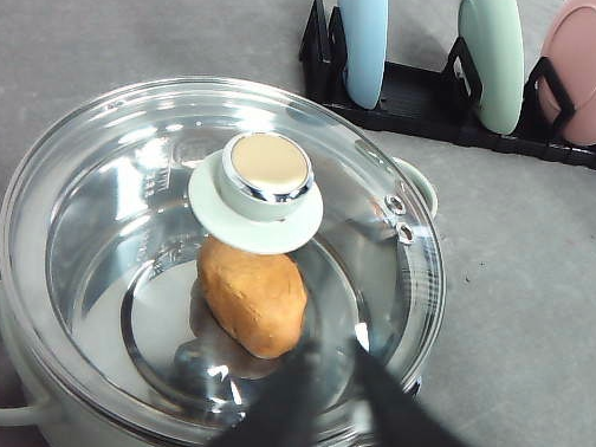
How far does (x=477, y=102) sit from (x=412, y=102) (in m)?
0.08

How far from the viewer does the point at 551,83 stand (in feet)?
2.14

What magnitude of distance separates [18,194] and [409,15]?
692 mm

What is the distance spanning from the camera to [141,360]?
362 millimetres

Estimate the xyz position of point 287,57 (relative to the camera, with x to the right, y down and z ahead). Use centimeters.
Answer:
(-1.2, -20.7, 67.4)

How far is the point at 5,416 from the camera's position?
0.801 ft

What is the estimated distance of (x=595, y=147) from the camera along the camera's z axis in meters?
0.66

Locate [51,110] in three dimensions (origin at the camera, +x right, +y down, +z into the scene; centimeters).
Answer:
(-22.9, -10.6, 52.5)

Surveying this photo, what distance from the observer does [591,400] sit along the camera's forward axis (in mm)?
462

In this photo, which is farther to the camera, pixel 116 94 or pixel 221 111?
pixel 221 111

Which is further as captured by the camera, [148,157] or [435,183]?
[435,183]

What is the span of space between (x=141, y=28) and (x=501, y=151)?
455mm

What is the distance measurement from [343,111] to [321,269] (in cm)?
24.1

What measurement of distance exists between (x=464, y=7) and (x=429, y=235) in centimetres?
38.1

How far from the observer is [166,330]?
382 mm

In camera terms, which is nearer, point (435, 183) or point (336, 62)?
point (336, 62)

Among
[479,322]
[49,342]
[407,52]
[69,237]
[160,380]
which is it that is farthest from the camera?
[407,52]

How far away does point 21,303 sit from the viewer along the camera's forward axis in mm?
256

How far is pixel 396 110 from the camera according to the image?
0.64 metres

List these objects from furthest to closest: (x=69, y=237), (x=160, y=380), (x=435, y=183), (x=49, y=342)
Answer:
(x=435, y=183) > (x=160, y=380) > (x=69, y=237) > (x=49, y=342)

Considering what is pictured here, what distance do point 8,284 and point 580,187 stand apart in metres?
0.63

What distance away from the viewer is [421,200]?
35.6 cm

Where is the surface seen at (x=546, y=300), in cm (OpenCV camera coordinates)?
(25.0, 7.8, 52.3)
